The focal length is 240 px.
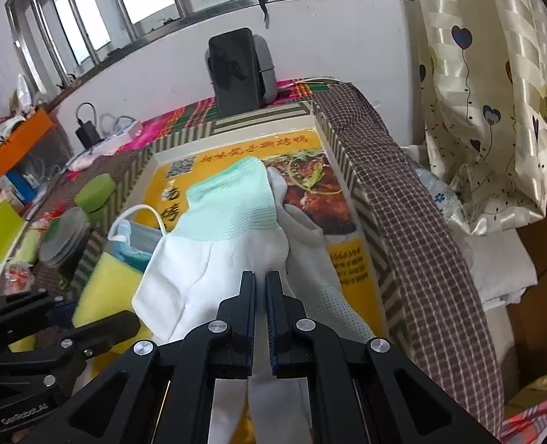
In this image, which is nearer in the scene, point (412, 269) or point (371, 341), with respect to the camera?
point (371, 341)

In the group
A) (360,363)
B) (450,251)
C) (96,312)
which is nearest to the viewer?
(360,363)

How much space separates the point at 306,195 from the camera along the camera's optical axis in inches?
7.87

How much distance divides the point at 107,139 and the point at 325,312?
59.5cm

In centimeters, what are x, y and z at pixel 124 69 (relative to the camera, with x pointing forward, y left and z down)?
(42.3, 36.9, -38.9)

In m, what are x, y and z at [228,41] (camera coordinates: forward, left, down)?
(0.293, 0.066, -0.286)

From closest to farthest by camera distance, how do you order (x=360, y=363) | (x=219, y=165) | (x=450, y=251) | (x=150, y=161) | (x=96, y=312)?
(x=360, y=363), (x=96, y=312), (x=450, y=251), (x=219, y=165), (x=150, y=161)

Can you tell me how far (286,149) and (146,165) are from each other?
18.3cm

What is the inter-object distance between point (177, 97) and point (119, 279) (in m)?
0.536

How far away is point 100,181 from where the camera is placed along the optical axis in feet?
0.694

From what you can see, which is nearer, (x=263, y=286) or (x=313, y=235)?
(x=263, y=286)

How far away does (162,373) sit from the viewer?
2.38 inches

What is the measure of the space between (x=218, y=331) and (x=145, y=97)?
630 mm

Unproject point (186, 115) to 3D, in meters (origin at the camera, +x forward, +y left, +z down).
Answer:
(0.463, 0.188, -0.234)

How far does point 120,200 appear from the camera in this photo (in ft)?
0.741

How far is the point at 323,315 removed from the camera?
0.395ft

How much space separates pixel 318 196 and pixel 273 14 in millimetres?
449

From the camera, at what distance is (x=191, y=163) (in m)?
0.278

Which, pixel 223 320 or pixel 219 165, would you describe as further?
pixel 219 165

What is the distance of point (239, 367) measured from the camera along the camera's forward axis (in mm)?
64

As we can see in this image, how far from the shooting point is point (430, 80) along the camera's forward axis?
377 mm

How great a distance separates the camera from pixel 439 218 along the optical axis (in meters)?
0.163
